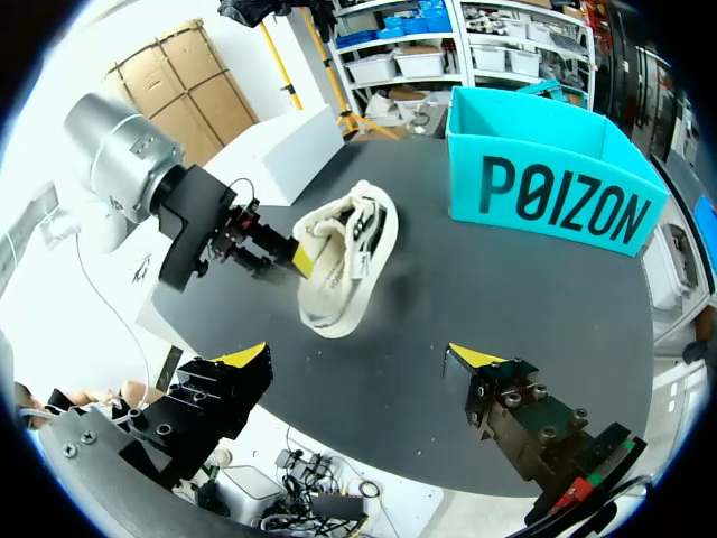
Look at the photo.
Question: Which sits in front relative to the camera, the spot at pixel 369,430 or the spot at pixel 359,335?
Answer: Going with the spot at pixel 369,430.

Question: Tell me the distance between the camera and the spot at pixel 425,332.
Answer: It's roughly 0.279 m from the lens.

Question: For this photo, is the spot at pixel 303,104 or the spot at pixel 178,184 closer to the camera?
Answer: The spot at pixel 178,184 is closest.

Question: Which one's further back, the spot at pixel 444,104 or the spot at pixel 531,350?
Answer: Farther: the spot at pixel 444,104

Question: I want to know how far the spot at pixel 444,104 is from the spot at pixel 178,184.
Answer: Roughly 2.052 m in a straight line.

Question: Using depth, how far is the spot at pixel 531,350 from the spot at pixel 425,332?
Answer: Approximately 0.143 m.

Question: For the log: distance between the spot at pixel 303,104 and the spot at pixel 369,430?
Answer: About 2.505 m apart.

